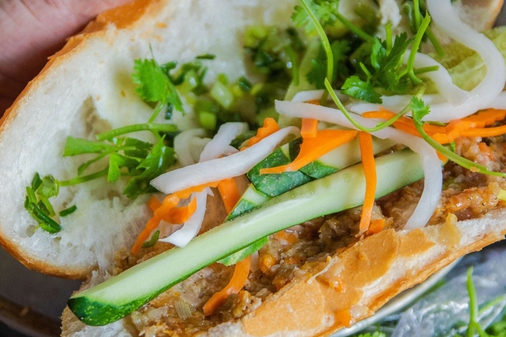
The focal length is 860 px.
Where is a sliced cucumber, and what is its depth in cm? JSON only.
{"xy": [241, 236], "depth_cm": 25.9}
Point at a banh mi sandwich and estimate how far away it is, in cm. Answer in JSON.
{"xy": [290, 138], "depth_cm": 27.8}
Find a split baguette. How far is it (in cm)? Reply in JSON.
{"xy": [216, 30], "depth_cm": 30.6}
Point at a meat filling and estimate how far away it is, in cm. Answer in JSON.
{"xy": [343, 230], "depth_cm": 27.7}
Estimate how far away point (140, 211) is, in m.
0.29
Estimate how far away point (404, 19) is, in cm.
30.2
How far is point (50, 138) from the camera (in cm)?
28.6
